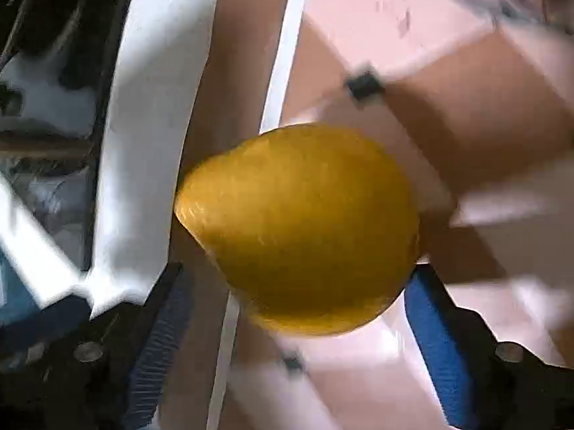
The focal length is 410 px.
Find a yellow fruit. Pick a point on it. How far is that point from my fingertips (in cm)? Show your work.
Where the fingertips would meet: at (301, 277), depth ≈ 12.9 cm
Yellow fruit: at (306, 215), depth ≈ 9.5 cm
Forward = object depth − fingertip depth = 9.5 − 12.9 = -3.4 cm
Right of the fingertips ≈ 0.1 cm
Down from the fingertips ≈ -2.4 cm
Straight-line distance = √(forward² + right² + down²) = √((-3.4)² + 0.1² + (-2.4)²) = 4.2 cm
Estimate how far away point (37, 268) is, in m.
0.344
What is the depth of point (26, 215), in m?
0.350
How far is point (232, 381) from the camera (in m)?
0.189
